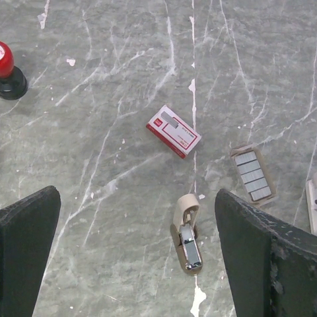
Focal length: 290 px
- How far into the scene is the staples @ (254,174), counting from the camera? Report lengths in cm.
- Estimated at 40.2 centimeters.
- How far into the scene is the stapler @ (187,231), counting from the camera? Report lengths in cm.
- Estimated at 34.9 centimeters.
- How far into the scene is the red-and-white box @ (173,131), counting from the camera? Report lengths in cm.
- Estimated at 38.5 centimeters.
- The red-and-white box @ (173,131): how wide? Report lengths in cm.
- Just about 4.0 centimeters.
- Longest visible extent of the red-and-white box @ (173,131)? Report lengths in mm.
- Somewhere around 69 millimeters.
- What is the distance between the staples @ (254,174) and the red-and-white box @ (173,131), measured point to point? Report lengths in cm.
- My estimate is 13.1 centimeters.
